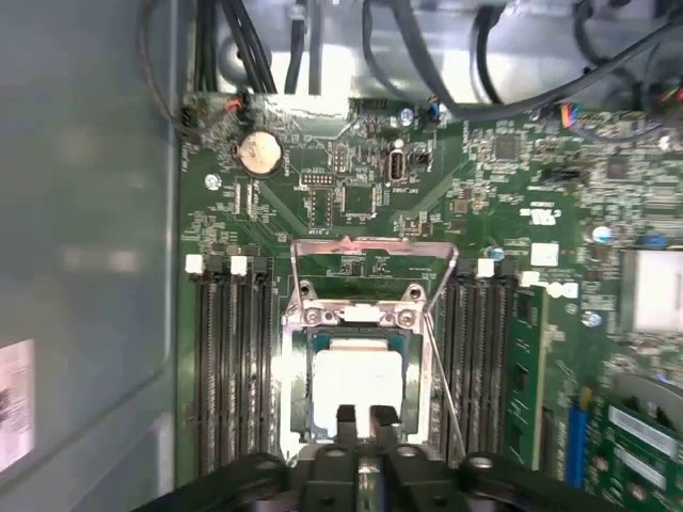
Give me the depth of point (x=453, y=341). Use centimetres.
I'd estimate 21.6 centimetres.

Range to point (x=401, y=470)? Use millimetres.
The depth is 102 millimetres.

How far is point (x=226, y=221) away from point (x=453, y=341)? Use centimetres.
It's about 13.0 centimetres.

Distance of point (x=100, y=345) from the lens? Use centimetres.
That's 14.6 centimetres.

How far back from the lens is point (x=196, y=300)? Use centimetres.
21.0 centimetres.

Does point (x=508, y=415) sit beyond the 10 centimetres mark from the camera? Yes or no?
yes

